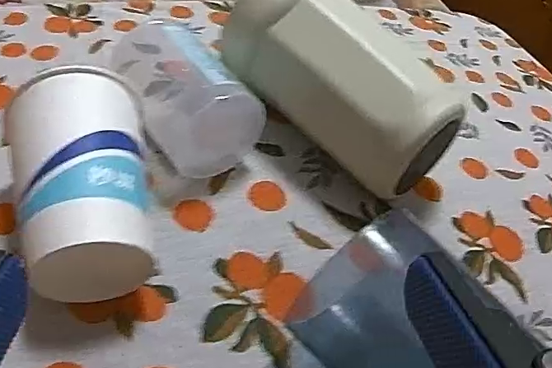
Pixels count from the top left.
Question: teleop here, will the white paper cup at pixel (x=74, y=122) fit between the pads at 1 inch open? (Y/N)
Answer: N

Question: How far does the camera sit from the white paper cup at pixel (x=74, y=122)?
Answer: The camera sees the white paper cup at pixel (x=74, y=122) at a depth of 203 millimeters.

